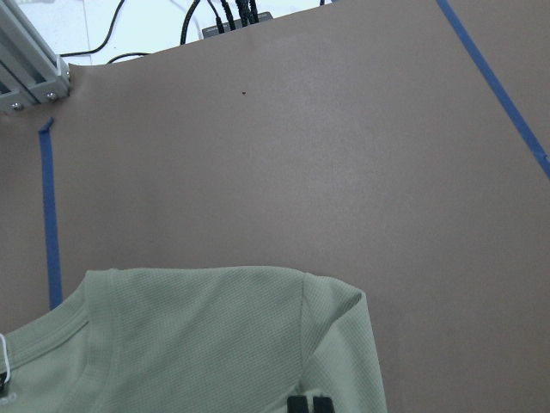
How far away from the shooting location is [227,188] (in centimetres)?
33.0

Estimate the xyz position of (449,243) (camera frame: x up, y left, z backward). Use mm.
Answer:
(-29, -130, -299)

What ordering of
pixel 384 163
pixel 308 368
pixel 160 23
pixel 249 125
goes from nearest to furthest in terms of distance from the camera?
1. pixel 308 368
2. pixel 384 163
3. pixel 249 125
4. pixel 160 23

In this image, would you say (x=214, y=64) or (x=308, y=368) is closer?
(x=308, y=368)

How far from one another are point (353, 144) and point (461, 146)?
89 mm

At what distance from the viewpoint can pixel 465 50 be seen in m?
0.37

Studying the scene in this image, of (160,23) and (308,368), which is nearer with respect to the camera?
(308,368)

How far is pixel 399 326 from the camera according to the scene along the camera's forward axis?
0.914 ft

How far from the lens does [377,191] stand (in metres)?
0.32

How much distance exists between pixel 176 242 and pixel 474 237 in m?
0.23

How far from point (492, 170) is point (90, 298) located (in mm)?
329

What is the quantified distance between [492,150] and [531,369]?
0.17 meters

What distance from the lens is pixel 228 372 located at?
271 mm

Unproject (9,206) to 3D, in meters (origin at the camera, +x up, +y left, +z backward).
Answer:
(-0.001, 0.227, -0.338)

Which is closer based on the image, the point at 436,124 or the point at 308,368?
the point at 308,368

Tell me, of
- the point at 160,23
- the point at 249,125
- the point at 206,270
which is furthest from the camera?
the point at 160,23

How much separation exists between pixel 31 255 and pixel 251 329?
0.618 feet

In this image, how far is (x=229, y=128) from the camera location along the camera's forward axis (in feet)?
1.16

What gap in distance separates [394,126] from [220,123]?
0.501 ft

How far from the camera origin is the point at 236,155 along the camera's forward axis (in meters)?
0.34

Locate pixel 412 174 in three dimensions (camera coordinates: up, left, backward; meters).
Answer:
(0.025, -0.111, -0.324)

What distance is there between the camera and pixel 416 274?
0.29 m

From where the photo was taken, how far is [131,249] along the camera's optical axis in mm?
315
